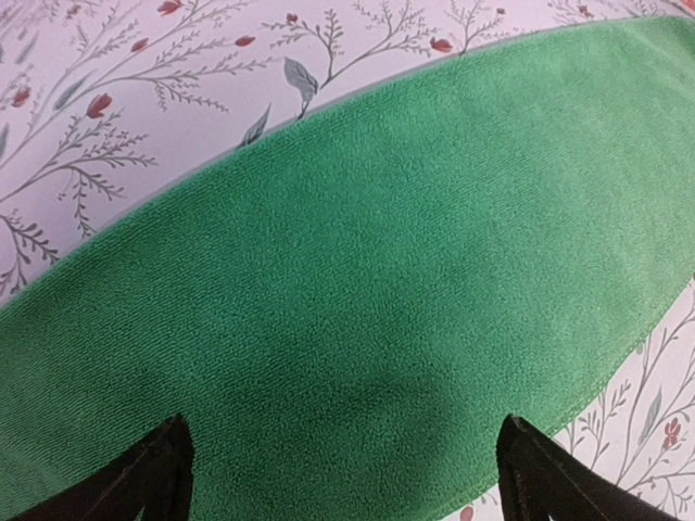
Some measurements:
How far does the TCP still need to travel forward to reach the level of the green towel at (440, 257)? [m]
About 0.051 metres
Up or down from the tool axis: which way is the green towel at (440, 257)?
Up
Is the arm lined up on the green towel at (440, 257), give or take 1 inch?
No
